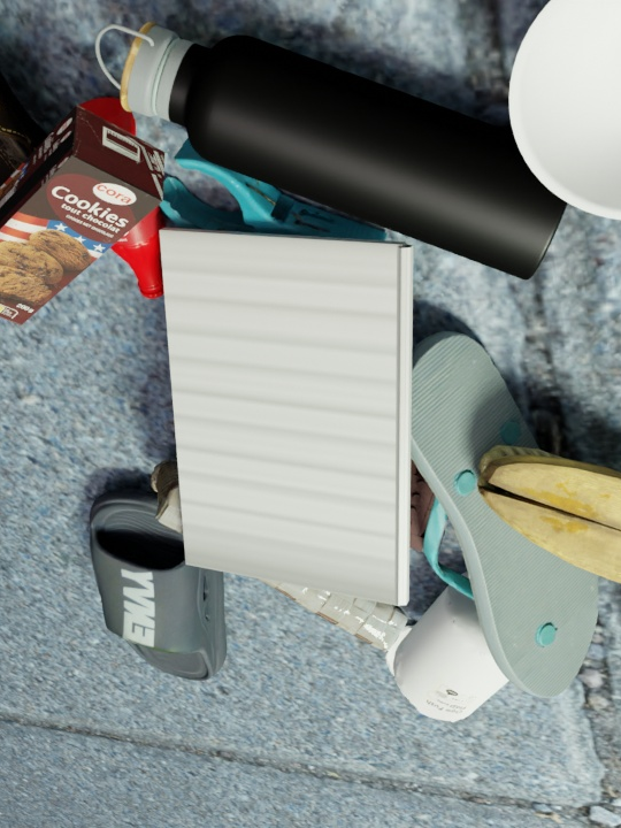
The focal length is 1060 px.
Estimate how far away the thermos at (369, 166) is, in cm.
49.8
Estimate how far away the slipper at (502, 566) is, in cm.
65.4
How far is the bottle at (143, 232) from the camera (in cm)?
58.7
